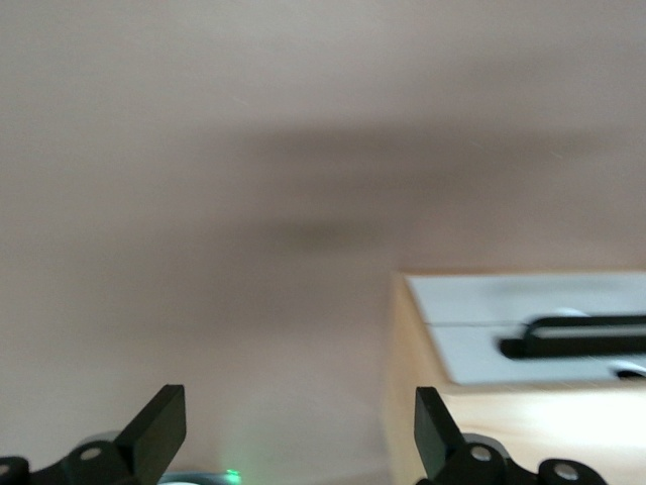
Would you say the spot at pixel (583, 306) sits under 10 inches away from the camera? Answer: no
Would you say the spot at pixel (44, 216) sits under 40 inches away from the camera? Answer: yes
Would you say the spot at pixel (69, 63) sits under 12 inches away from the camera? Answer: no
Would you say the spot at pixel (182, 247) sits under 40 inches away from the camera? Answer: yes
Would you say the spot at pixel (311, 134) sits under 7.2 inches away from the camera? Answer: no
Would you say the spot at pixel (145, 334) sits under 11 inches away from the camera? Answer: no
